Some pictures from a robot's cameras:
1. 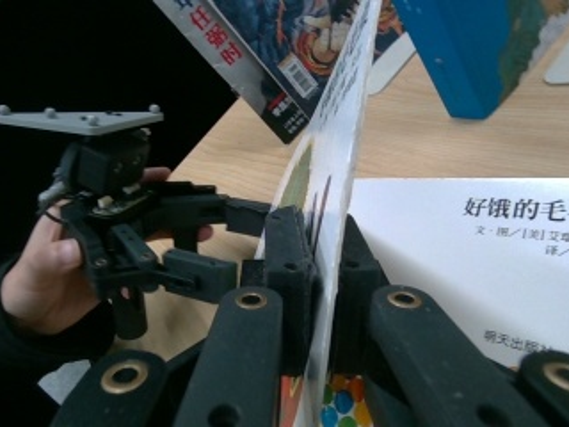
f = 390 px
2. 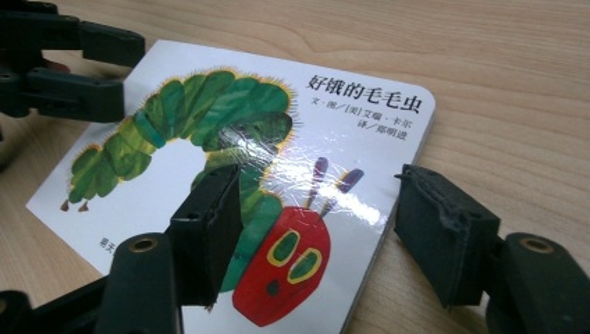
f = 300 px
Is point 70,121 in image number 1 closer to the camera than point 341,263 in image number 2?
no
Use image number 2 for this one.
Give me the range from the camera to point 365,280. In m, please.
0.104 metres
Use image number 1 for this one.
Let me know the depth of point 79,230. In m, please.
0.218 metres
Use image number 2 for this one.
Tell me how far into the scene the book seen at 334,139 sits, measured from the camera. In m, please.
0.125 metres
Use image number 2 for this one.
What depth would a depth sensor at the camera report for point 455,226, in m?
0.065 metres
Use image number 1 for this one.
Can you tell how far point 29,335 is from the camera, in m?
0.279 metres
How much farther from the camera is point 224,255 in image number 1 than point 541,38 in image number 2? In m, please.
0.216 metres
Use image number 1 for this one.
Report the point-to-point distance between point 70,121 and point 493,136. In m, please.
0.257 metres
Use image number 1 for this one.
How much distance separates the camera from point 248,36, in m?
0.346 metres
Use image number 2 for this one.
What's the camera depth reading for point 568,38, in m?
0.123 metres
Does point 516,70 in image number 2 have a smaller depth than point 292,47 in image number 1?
yes
